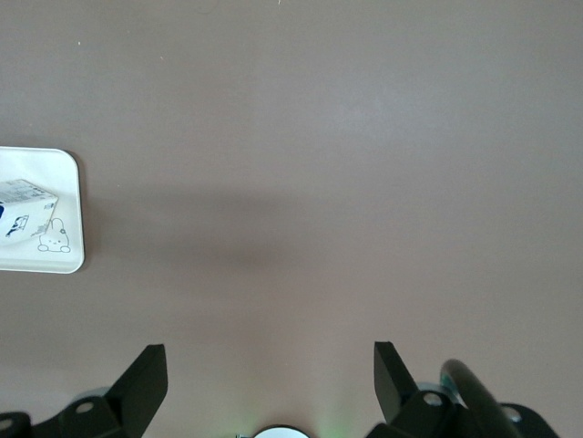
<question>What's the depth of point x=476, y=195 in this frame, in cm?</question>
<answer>Approximately 58.2 cm.</answer>
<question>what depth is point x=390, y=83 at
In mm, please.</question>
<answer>Approximately 553 mm.</answer>
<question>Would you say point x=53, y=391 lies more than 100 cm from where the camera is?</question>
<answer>Nope.</answer>
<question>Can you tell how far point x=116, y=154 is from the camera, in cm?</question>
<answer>Approximately 59.4 cm.</answer>
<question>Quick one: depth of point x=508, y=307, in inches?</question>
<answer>Approximately 24.3 in.</answer>
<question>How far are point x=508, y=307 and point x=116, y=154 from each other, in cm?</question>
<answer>Approximately 73.2 cm.</answer>
